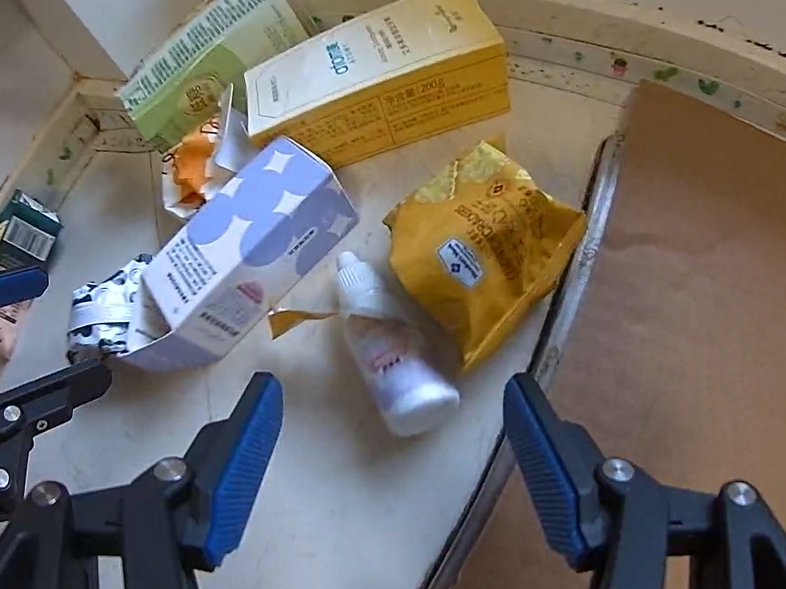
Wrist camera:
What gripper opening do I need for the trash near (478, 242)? I'd put it at 4.9 centimetres.
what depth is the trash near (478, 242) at Somewhere near 12.8 centimetres.
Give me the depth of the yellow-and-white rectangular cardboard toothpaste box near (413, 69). Looks like 15.3 centimetres.
